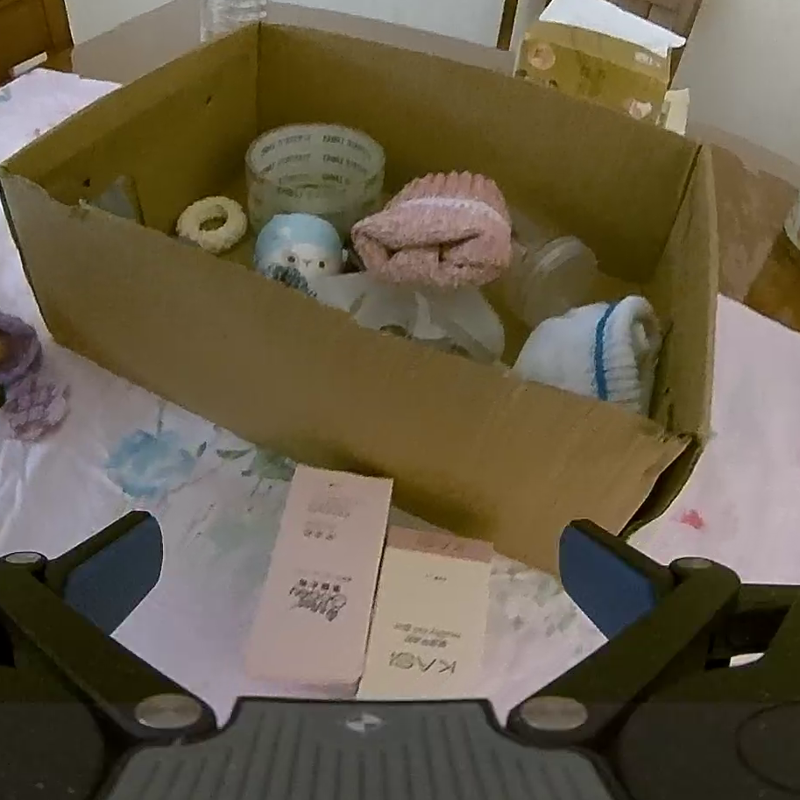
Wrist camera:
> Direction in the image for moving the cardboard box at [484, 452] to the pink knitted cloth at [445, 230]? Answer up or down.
up
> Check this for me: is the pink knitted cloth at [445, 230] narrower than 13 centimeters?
yes
